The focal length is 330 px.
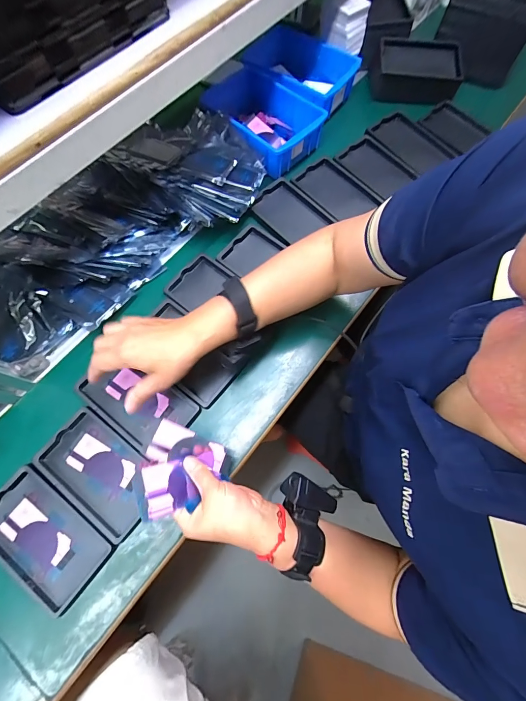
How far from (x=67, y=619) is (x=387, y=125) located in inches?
36.32

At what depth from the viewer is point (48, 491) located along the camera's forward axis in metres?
0.416

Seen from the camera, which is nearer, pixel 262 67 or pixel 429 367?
pixel 429 367

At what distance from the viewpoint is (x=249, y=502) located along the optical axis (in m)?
0.352

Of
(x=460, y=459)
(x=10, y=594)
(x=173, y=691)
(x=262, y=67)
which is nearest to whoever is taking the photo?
(x=460, y=459)

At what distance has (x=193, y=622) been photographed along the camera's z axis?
977 millimetres

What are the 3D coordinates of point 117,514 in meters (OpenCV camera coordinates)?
(-0.183, 0.206, 0.411)

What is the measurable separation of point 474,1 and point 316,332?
0.668 meters

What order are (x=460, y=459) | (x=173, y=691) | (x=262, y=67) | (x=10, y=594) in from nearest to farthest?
(x=460, y=459) → (x=10, y=594) → (x=173, y=691) → (x=262, y=67)

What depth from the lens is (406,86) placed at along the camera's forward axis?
2.065 feet

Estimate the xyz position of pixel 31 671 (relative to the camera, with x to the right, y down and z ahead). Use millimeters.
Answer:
(-257, 357, 362)

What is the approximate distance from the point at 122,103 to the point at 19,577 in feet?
1.840

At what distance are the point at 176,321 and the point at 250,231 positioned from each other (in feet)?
0.846

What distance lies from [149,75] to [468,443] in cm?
47.2

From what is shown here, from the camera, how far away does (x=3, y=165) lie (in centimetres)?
31.4

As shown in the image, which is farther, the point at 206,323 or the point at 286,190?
the point at 286,190

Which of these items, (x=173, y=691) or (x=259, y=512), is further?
(x=173, y=691)

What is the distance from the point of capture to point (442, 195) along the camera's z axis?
0.876 ft

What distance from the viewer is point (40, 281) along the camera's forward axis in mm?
482

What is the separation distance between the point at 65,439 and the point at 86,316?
0.171 meters

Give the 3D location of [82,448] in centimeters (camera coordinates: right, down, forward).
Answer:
(-24.2, 13.2, 43.6)

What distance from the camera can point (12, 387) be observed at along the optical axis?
0.437 metres

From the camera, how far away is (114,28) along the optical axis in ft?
1.139
